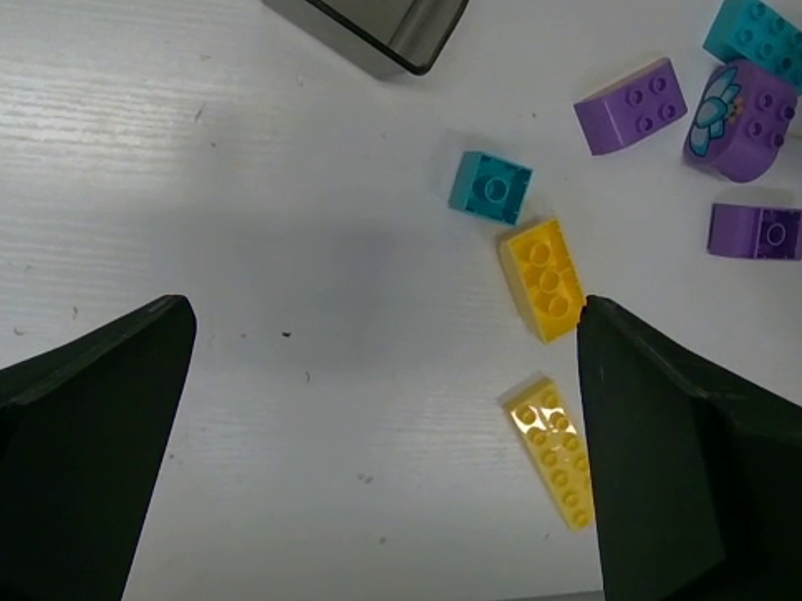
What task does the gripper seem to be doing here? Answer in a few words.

Picking up toy bricks

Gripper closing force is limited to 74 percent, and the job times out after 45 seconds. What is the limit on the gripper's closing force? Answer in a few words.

74 percent

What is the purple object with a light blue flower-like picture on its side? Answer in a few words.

A toy building brick

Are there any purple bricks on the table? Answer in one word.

Yes

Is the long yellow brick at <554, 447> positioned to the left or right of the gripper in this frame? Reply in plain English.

The side of the gripper that the long yellow brick at <554, 447> is on is the right.

